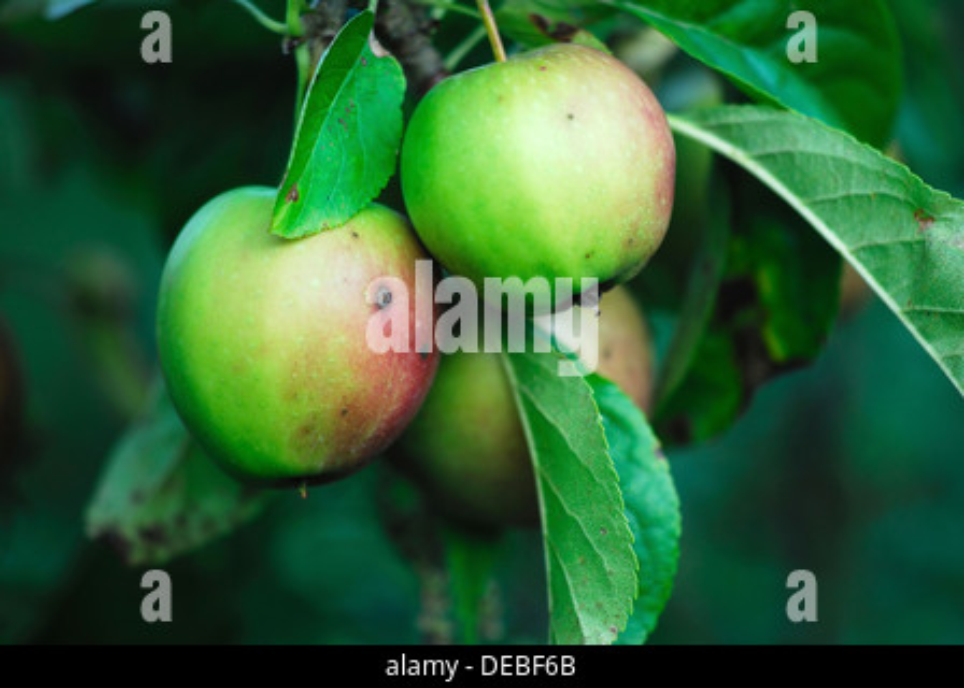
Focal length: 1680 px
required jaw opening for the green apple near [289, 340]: 0.072 meters.
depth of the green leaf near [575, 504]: 0.424 meters.
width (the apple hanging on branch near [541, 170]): 0.063 meters.
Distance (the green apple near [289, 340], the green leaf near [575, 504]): 0.086 meters.
